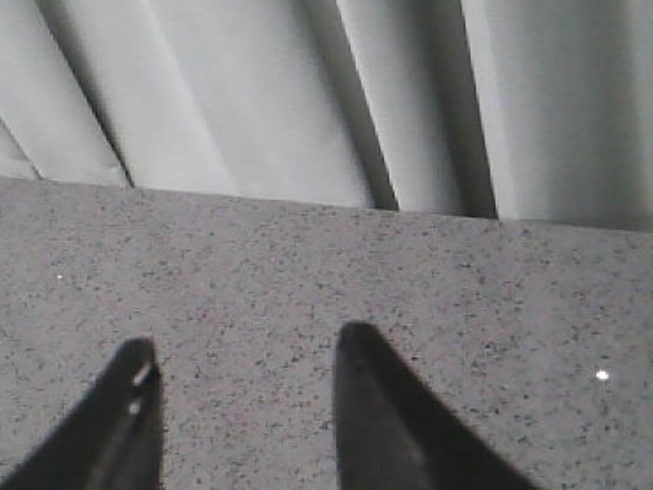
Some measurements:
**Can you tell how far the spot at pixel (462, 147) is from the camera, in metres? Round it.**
0.52 metres

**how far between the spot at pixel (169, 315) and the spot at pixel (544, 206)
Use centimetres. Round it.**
22 centimetres

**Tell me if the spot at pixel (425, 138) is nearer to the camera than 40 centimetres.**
no

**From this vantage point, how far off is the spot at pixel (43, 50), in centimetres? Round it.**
58 centimetres

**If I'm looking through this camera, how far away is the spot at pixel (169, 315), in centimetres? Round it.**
51 centimetres

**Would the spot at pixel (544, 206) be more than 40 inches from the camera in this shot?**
no

